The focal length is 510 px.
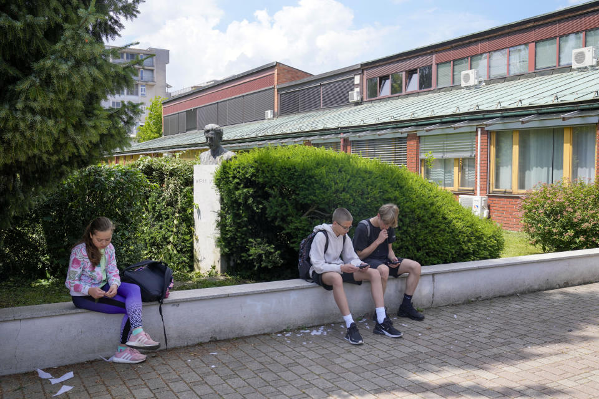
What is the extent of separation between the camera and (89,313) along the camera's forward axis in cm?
452

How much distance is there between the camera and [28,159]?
4.38 meters

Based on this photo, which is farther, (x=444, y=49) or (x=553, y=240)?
(x=444, y=49)

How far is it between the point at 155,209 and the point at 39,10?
15.7 ft

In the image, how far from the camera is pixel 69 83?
3879 mm

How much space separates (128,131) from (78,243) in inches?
46.1

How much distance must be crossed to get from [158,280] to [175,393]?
1.26 meters

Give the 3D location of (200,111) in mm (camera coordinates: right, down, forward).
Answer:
(-8204, -7324, 42344)

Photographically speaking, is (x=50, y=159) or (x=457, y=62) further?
(x=457, y=62)

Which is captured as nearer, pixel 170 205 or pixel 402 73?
pixel 170 205

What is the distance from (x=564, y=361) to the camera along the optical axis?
15.0 feet

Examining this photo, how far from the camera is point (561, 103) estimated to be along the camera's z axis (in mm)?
12664

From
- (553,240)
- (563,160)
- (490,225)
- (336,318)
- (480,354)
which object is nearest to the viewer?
(480,354)

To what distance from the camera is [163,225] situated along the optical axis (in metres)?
8.36

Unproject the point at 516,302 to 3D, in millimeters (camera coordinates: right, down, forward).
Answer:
(2816, 1333, 6629)

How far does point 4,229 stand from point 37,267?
0.72 meters

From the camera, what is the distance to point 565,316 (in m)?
5.98

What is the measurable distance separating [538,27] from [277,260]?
15.5m

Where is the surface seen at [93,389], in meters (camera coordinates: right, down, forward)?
(-1.59, 1.47, 3.94)

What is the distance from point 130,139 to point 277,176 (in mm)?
2260

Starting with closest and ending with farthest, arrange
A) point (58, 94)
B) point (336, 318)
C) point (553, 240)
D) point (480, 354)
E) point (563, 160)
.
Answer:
point (58, 94)
point (480, 354)
point (336, 318)
point (553, 240)
point (563, 160)

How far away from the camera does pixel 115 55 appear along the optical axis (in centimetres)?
443

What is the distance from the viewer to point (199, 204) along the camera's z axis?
8000 millimetres
